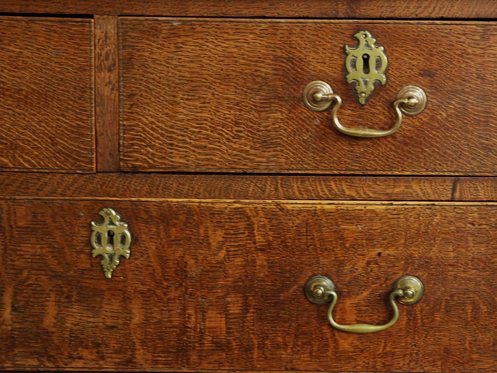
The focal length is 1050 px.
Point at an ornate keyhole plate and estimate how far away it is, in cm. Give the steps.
Position in the image: (365, 64)
Edges: (365, 30), (365, 102)
Apparent span = 102 - 30 = 72 px
Real span: about 6.9 cm
Distance from the camera = focal length * real span / apparent span = 1050 * 6.9 / 72 = 100.6 cm
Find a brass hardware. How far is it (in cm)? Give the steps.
Position in the image: (400, 105)
Edges: (304, 102), (422, 110)
Apparent span = sqrt((422 - 304)^2 + (110 - 102)^2) = 118 px
Real span: about 11.2 cm
Distance from the camera = focal length * real span / apparent span = 1050 * 11.2 / 118 = 99.7 cm
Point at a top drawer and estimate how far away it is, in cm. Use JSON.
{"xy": [449, 59], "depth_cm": 99.4}
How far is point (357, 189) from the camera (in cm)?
101.3
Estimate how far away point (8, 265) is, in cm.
102.0
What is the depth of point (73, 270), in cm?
102.1
